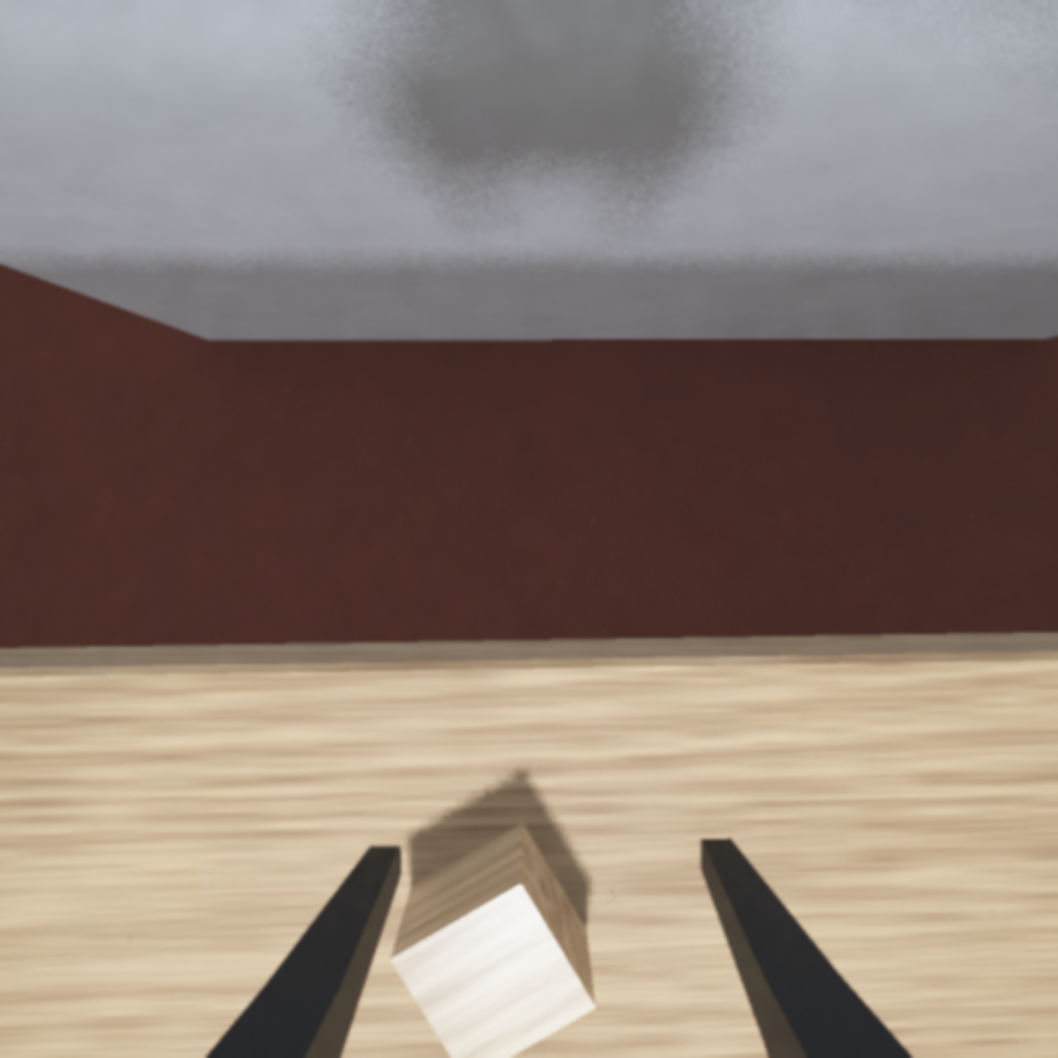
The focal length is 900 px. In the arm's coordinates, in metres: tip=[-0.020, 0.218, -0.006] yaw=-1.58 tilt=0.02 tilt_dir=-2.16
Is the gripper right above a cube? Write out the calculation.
Cube: pixel (494, 951)
Going straight down, the gripper lands at: (544, 713)
Offset right in the image ≈ -0.013 m
Offset up in the image ≈ -0.047 m
Image right, in the arm's axes = (cos(yaw), sin(yaw)) = (cos(-1.58), sin(-1.58)) = (-0.009, -1.000)
Image up, in the arm's axes = (-sin(yaw), cos(yaw)) = (1.000, -0.009)
Move = offset right · image right + offset up · image up = -0.013 · (-0.009, -1.000) + (-0.047) · (1.000, -0.009) = (-0.047, 0.013) m
New position = tip + move = (-0.020, 0.218) + (-0.047, 0.013) = (-0.067, 0.231) m
Distance to move = √((-0.047)² + 0.013²) = 0.049 m
Lined up (within 0.02 m)? 0.049 ≥ 0.02, so no
